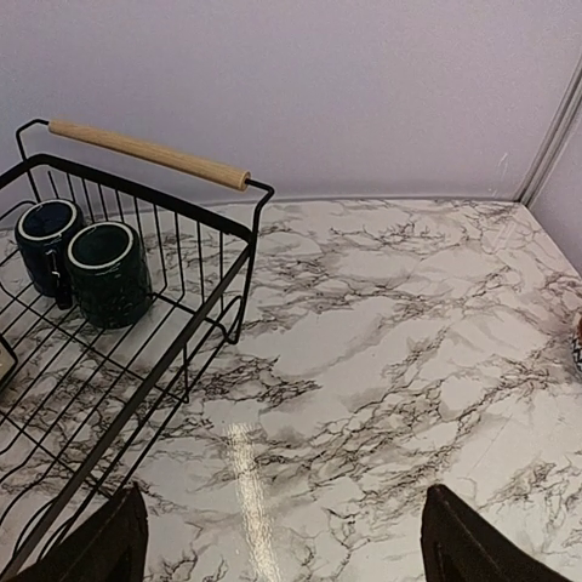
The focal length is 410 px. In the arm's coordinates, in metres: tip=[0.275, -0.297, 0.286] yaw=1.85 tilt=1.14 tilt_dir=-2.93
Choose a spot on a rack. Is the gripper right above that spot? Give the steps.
Rack: at (66, 435)
Spot straight below the gripper: (245, 567)
Error right in the image ≈ -0.185 m
Error up in the image ≈ 0.110 m
Image right, in the arm's axes = (cos(yaw), sin(yaw)) = (cos(1.85), sin(1.85)) = (-0.276, 0.961)
Image up, in the arm's axes = (-sin(yaw), cos(yaw)) = (-0.961, -0.276)
Move = error right × image right + error up × image up = -0.185 × (-0.276, 0.961) + 0.110 × (-0.961, -0.276) = (-0.055, -0.208) m
Goal = tip + move = (0.275, -0.297) + (-0.055, -0.208) = (0.220, -0.505) m
Length of the move = √((-0.055)² + (-0.208)²) = 0.215 m
Lined up (within 0.02 m)? 0.215 ≥ 0.02, so no
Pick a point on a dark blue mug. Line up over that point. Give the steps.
Dark blue mug: at (49, 224)
Spot straight below the gripper: (245, 567)
Error right in the image ≈ -0.232 m
Error up in the image ≈ 0.300 m
Image right, in the arm's axes = (cos(yaw), sin(yaw)) = (cos(1.85), sin(1.85)) = (-0.276, 0.961)
Image up, in the arm's axes = (-sin(yaw), cos(yaw)) = (-0.961, -0.276)
Move = error right × image right + error up × image up = -0.232 × (-0.276, 0.961) + 0.300 × (-0.961, -0.276) = (-0.224, -0.306) m
Goal = tip + move = (0.275, -0.297) + (-0.224, -0.306) = (0.051, -0.603) m
Length of the move = √((-0.224)² + (-0.306)²) = 0.379 m
Lined up to begin with (within 0.02 m)? 0.379 ≥ 0.02, so no
